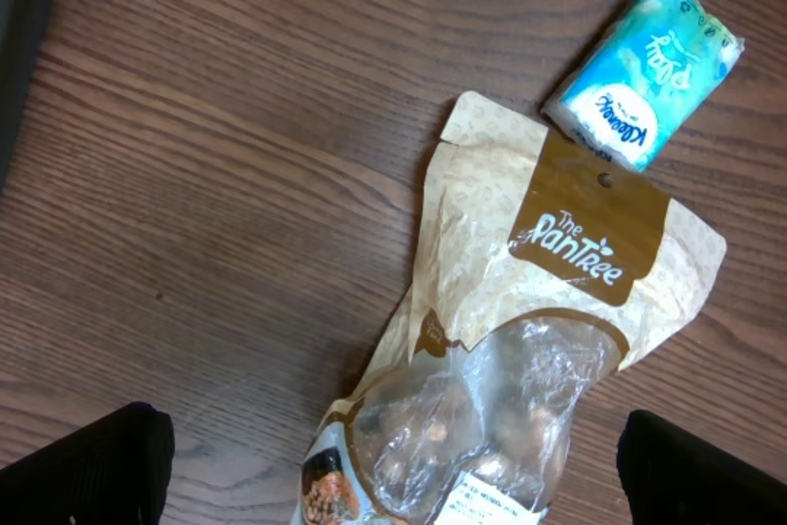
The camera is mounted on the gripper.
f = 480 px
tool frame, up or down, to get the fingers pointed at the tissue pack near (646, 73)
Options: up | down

up

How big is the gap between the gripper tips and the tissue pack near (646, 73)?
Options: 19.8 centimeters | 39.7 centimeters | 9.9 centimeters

19.8 centimeters

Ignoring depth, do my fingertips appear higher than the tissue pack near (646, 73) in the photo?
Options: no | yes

no

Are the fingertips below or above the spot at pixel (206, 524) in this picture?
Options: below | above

above

